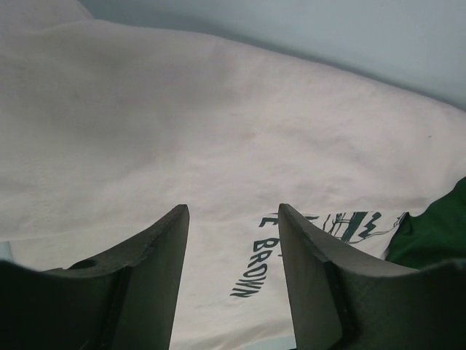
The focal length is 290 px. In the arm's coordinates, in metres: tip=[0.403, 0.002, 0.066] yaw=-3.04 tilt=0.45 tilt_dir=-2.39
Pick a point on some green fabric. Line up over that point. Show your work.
Green fabric: pixel (427, 238)
Where the gripper would land: (205, 164)
Offset right in the image ≈ 0.307 m
Offset up in the image ≈ -0.196 m
Image right, in the arm's axes = (cos(yaw), sin(yaw)) = (cos(-3.04), sin(-3.04)) = (-0.995, -0.101)
Image up, in the arm's axes = (-sin(yaw), cos(yaw)) = (0.101, -0.995)
Move = offset right · image right + offset up · image up = 0.307 · (-0.995, -0.101) + (-0.196) · (0.101, -0.995) = (-0.325, 0.164) m
Goal = tip + move = (0.403, 0.002) + (-0.325, 0.164) = (0.078, 0.166) m
Length of the move = √((-0.325)² + 0.164²) = 0.364 m
Lined up before moving (within 0.02 m)? 0.364 ≥ 0.02, so no
